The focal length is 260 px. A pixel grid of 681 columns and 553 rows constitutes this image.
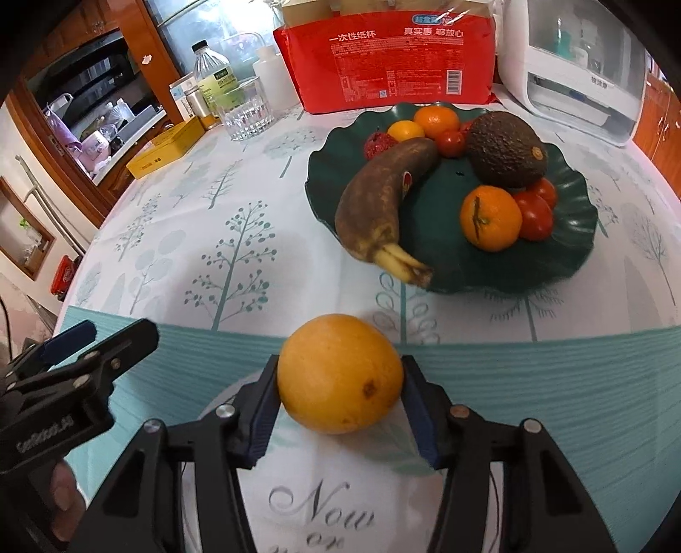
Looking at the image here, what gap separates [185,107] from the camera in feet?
1.282

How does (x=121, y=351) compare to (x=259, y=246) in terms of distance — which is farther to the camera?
(x=259, y=246)

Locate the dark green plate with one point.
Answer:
[566, 251]

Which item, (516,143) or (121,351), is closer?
(121,351)

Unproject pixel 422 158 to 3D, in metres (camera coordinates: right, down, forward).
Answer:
(0.059, -0.098, 0.165)

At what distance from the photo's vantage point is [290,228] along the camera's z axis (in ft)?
0.653

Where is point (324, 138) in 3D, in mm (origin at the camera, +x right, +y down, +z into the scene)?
(-20, -177, 262)

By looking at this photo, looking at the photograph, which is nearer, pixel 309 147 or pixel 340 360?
pixel 340 360

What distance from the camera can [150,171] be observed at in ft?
1.307

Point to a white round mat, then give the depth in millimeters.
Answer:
(323, 510), 101 millimeters

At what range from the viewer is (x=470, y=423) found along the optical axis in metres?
0.066

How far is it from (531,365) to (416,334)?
72mm

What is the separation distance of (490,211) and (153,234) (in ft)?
1.139

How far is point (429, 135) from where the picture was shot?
197mm

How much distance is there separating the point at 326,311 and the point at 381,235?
0.062 m

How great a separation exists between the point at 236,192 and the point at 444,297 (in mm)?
229

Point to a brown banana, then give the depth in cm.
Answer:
(383, 199), 13.1 cm

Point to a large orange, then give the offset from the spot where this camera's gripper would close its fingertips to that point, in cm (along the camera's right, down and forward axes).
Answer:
(339, 373), offset (-0.2, -0.9, -4.3)

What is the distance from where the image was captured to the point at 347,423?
3.40 inches

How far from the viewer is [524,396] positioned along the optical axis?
10.7cm

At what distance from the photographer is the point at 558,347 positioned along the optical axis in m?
0.112

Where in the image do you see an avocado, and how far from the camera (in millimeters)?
(505, 149), 125 millimeters
